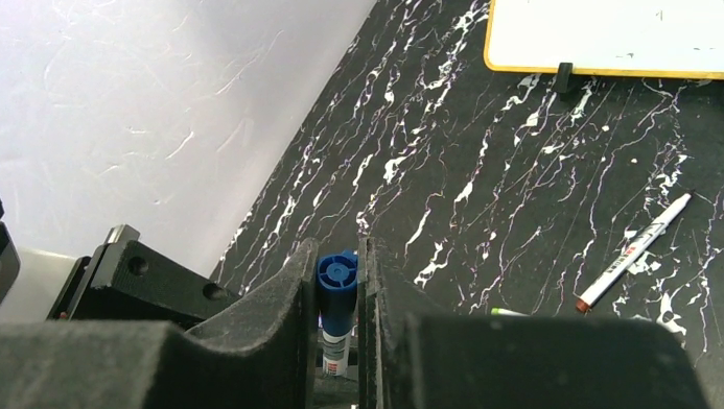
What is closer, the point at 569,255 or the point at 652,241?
the point at 652,241

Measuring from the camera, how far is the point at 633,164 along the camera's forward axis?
16.05 inches

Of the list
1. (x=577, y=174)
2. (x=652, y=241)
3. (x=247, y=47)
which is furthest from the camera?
(x=247, y=47)

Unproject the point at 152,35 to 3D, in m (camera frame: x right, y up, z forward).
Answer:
(-0.301, 0.243, 0.644)

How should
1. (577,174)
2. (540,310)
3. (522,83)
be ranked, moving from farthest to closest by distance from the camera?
(522,83) > (577,174) > (540,310)

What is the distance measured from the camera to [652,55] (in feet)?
1.33

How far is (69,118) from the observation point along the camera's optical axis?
0.60 meters

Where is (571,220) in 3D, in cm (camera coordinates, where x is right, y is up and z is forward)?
(19.5, -1.5, 41.8)

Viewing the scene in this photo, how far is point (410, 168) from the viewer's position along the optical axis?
581 mm

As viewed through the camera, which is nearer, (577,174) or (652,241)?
(652,241)

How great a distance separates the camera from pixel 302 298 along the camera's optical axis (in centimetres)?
9.3

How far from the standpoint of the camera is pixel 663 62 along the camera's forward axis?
0.40 metres

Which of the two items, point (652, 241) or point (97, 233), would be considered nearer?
point (652, 241)

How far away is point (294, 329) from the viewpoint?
0.07m

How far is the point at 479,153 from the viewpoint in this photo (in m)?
0.52

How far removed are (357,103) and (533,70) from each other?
30.0 cm

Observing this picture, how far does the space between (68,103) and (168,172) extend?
16.2 centimetres

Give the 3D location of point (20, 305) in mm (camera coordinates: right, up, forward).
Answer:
(-124, -36, 165)

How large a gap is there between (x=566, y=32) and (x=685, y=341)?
1.027 feet

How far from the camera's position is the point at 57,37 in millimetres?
576

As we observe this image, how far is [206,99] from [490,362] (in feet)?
2.46

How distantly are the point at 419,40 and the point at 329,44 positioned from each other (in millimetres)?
199

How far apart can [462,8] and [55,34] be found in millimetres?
560
